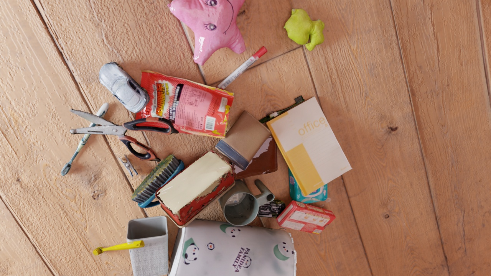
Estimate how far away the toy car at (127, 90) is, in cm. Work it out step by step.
Opposite edges: (102, 66), (144, 107)
True size across the line of sight ≈ 12.3 cm
Size in pixels = √((144 − 102)² + (107 − 66)²) = 59 px
Focal length ≈ 350 px
Depth = focal length × true size ÷ size in pixels = 350 × 12.3 ÷ 59 = 73.0 cm
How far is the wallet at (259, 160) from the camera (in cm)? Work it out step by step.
Opposite edges: (235, 178), (276, 144)
True size across the line of sight ≈ 13.0 cm
Size in pixels = √((276 − 235)² + (178 − 144)²) = 53 px
Depth = focal length × true size ÷ size in pixels = 350 × 13.0 ÷ 53 = 85.8 cm
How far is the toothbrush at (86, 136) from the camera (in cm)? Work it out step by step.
Opposite edges: (107, 103), (61, 175)
True size across the line of sight ≈ 18.6 cm
Size in pixels = √((107 − 61)² + (175 − 103)²) = 85 px
Depth = focal length × true size ÷ size in pixels = 350 × 18.6 ÷ 85 = 76.6 cm
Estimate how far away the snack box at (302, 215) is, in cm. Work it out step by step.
Opposite edges: (282, 211), (329, 224)
True size across the line of sight ≈ 12.8 cm
Size in pixels = √((329 − 282)² + (224 − 211)²) = 49 px
Depth = focal length × true size ÷ size in pixels = 350 × 12.8 ÷ 49 = 91.4 cm
